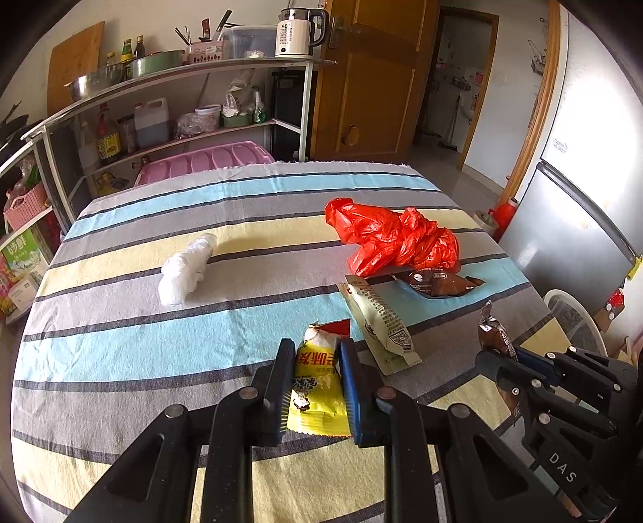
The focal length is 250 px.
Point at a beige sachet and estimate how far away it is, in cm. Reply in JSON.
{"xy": [382, 322], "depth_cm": 15.9}
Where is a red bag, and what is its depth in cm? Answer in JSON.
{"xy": [396, 237], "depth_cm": 18.3}
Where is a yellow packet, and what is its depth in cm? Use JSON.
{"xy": [318, 386], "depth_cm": 10.2}
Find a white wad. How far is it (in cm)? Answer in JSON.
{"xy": [183, 272], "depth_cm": 15.8}
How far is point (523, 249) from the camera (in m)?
0.638
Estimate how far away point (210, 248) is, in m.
0.187
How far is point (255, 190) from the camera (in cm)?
28.5
